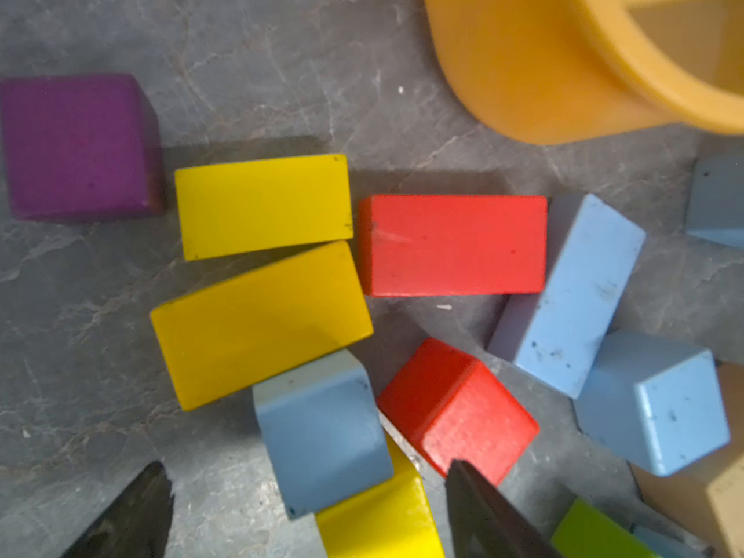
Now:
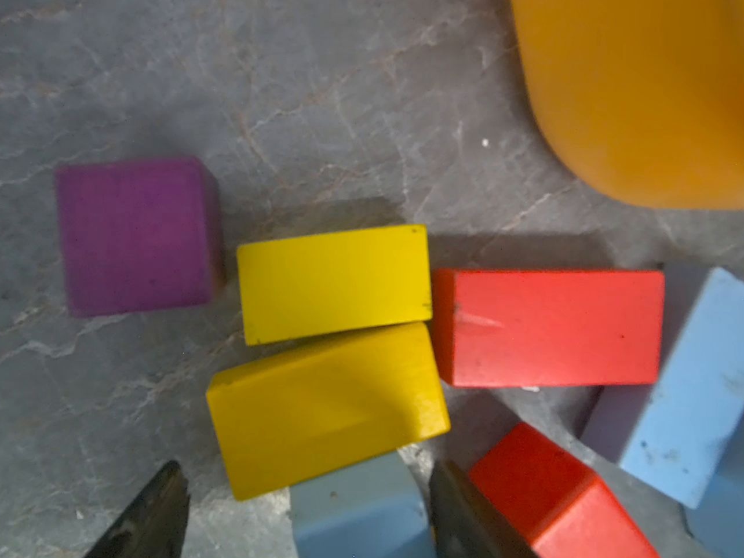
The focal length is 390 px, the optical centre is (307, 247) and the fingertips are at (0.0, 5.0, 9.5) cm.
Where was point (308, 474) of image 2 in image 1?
[249, 381]
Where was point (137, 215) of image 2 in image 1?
[76, 124]
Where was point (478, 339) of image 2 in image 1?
[392, 254]
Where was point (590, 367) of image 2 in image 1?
[488, 278]
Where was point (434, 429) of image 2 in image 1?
[360, 333]
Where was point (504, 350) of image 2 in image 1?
[415, 264]
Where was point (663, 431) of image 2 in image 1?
[550, 332]
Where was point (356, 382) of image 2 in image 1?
[289, 295]
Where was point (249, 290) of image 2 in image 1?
[188, 211]
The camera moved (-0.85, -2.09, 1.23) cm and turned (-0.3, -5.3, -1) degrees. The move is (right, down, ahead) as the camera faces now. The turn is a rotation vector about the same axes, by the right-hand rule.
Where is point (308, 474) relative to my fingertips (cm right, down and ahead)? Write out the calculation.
Same point in image 1: (249, 381)
Lens distortion: small
Corrected for the turn = (249, 381) rotated by (0.3, 5.3, 1) degrees = (283, 377)
Disparity in y = 377 - 474 = -97 px
Pixels from centre = 377 - 247 = 130 px
Depth = (focal length · move down - pixels from centre · move ahead) / disparity = (390 · (-2.09) - 130 · 1.23) / (-97) = (-815.1 - 159.9) / (-97) = -975 / (-97) = 10.1 cm
Right of the camera ≈ 0.0 cm
Down from the camera ≈ 5.5 cm
From the fingertips = (right, down, depth) - fingertips = (0.0, 5.5, 10.1) - (0.0, 5.0, 9.5) = (0.0, 0.5, 0.6) cm
Between the fingers? yes
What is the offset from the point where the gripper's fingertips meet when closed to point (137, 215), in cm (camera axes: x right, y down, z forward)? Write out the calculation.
Same point in image 1: (76, 124)
Lens distortion: small
Corrected for the turn = (76, 124) rotated by (0.3, 5.3, 1) degrees = (124, 124)
Disparity in y = 124 - 215 = -91 px
Pixels from centre = 124 - 247 = -123 px
Depth = (focal length · move down - pixels from centre · move ahead) / disparity = (390 · (-2.09) - (-123) · 1.23) / (-91) = (-815.1 - (-151.29)) / (-91) = -663.81 / (-91) = 7.3 cm
Right of the camera = (x - centre x) · depth / focal length = (137 - 307) · 7.3 / 390 = -3.2 cm
Down from the camera = (y - centre y) · depth / focal length = (215 - 247) · 7.3 / 390 = -0.6 cm
From the fingertips = (right, down, depth) - fingertips = (-3.2, -0.6, 7.3) - (0.0, 5.0, 9.5) = (-3.2, -5.6, -2.2) cm
Between the fingers? no
